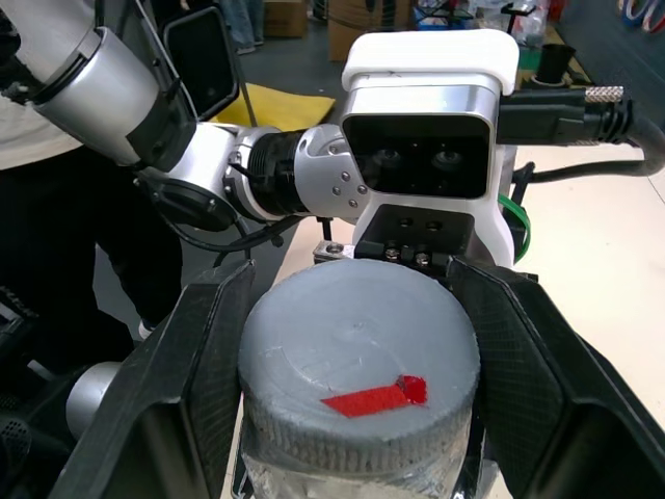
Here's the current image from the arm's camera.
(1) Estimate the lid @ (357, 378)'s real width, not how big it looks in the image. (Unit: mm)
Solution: 44
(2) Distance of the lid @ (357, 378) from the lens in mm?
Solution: 71
